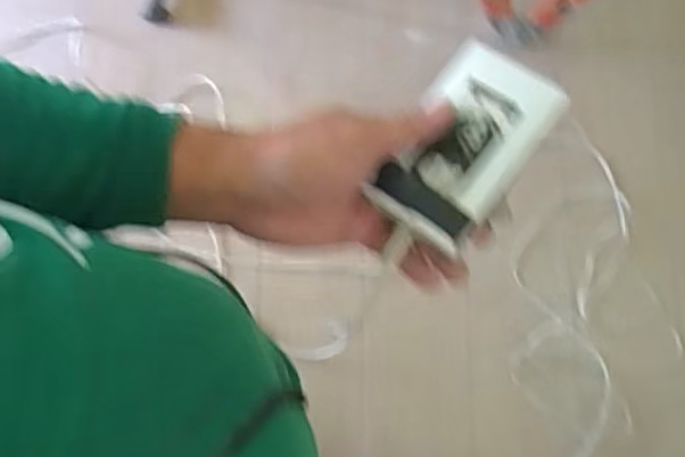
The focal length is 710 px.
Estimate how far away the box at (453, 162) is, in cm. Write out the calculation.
Opposite edges: (523, 65), (385, 259)
Physical span ≈ 14.2 cm
Apparent span = √((523 − 385)² + (259 − 65)²) = 238 px
Depth = focal length × physical span ÷ apparent span = 710 × 14.2 ÷ 238 = 42.4 cm
